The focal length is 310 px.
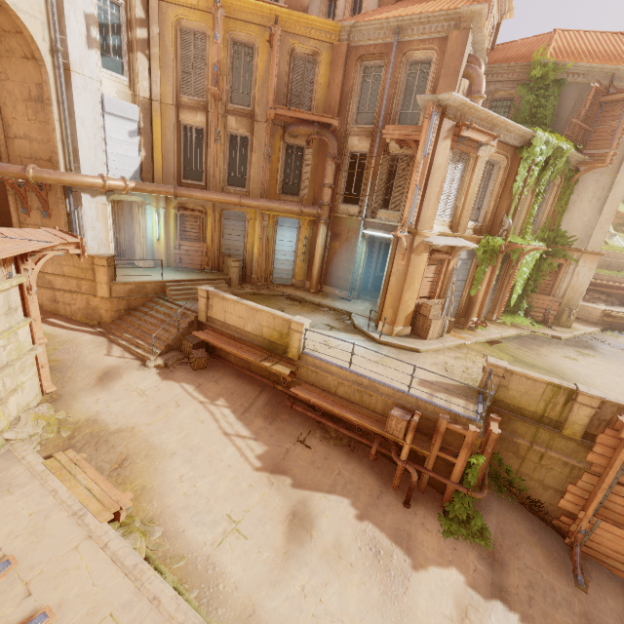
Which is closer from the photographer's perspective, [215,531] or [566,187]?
[215,531]

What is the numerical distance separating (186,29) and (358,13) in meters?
9.66

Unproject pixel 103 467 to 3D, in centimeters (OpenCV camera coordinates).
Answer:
(-561, 419, 841)

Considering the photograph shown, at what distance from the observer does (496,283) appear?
56.7ft

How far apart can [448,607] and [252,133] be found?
1949 centimetres

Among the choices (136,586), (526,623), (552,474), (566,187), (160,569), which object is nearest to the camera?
(136,586)

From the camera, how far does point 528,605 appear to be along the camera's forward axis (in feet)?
25.8

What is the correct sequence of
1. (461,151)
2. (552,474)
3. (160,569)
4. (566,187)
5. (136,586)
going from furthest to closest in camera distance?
(566,187)
(461,151)
(552,474)
(160,569)
(136,586)

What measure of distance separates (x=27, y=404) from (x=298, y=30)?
18537 millimetres

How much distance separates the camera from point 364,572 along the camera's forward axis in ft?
25.5

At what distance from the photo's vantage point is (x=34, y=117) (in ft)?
40.0

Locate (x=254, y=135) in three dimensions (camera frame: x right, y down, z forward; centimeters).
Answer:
(-292, -907, 1599)

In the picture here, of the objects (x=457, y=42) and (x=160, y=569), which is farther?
(x=457, y=42)

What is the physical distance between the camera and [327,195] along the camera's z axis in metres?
16.5

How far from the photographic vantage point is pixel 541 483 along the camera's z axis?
9945 millimetres

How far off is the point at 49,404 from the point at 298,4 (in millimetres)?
21256

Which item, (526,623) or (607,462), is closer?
(526,623)

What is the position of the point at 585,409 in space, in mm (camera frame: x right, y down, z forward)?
(7814, 2772, 8914)

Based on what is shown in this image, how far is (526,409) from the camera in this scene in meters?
9.77

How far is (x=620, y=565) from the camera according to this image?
29.5ft

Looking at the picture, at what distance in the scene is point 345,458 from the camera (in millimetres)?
10320

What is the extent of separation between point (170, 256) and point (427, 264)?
13477 millimetres

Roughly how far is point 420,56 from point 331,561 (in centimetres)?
1912
